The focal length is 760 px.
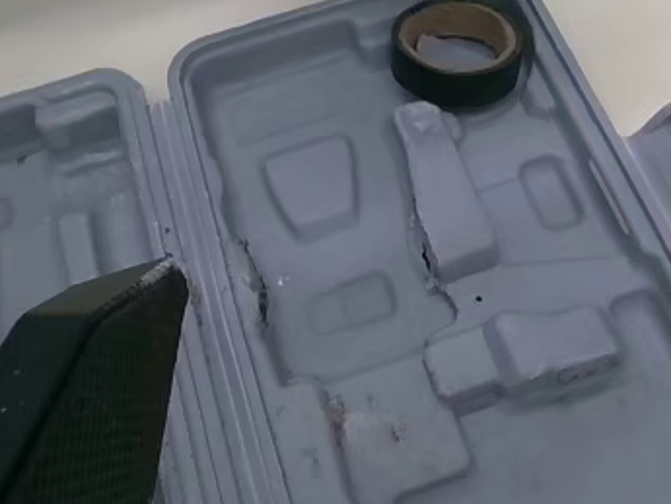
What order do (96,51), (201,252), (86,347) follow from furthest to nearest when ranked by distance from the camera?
(96,51) → (201,252) → (86,347)

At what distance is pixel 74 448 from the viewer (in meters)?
0.070

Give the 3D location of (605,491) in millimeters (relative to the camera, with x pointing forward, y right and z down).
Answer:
(190, 69, 61)

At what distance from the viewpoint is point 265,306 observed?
217mm

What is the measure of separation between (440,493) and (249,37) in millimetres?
150

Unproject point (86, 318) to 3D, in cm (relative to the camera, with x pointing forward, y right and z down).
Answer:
(7.7, -2.4, 0.6)

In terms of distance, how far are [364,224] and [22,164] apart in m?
0.113

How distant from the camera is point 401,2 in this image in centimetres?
24.7

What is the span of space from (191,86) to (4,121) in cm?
6.0

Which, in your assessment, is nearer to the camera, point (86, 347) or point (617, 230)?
point (86, 347)

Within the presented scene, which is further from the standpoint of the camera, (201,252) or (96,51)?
(96,51)

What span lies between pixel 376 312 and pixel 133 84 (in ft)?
0.346

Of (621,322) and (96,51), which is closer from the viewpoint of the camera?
(621,322)

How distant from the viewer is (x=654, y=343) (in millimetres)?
199

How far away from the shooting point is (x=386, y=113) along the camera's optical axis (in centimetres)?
23.9

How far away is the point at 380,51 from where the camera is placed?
0.248m

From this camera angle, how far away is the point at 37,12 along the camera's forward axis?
287mm

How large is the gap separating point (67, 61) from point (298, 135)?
0.313 ft

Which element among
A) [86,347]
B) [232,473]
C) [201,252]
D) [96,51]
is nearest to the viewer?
[86,347]

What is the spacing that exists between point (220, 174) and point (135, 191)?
27mm

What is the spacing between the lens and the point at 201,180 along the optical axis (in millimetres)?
232

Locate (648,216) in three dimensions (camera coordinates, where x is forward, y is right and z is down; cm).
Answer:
(20.4, 8.6, -1.0)

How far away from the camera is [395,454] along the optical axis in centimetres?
19.7
